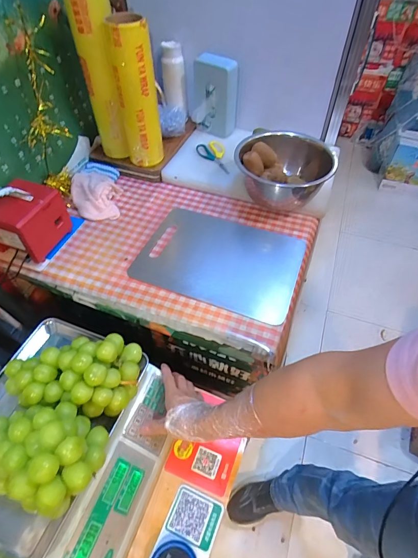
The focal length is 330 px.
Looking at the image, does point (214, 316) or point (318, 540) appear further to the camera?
point (318, 540)

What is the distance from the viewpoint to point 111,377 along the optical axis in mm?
510

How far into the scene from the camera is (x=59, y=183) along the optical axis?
2.564 ft

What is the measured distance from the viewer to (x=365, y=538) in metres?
0.647

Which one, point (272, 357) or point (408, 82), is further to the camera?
point (408, 82)

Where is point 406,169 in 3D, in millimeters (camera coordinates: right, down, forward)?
(1340, -746, 2201)

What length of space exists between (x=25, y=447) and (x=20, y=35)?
0.710 meters

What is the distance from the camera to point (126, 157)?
852mm

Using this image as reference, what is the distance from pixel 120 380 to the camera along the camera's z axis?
0.531m

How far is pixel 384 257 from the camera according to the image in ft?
6.328

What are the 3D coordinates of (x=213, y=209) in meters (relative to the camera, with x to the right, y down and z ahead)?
(0.012, -0.171, 0.801)

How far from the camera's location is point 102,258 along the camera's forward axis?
2.331 feet

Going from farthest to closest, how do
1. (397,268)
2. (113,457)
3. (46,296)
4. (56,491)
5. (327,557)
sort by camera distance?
(397,268) > (327,557) > (46,296) > (113,457) > (56,491)

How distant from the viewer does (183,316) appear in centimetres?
61.8

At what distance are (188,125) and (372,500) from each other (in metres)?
1.004

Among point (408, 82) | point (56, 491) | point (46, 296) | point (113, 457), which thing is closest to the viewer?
point (56, 491)

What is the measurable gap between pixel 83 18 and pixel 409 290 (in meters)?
1.915

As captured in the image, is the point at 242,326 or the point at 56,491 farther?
the point at 242,326

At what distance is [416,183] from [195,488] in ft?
7.888

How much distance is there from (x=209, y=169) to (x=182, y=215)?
6.64 inches

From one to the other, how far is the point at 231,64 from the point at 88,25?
0.324 meters

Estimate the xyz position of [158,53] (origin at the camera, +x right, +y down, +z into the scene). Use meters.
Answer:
(-0.131, -0.587, 0.843)

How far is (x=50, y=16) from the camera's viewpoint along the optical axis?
0.686 meters
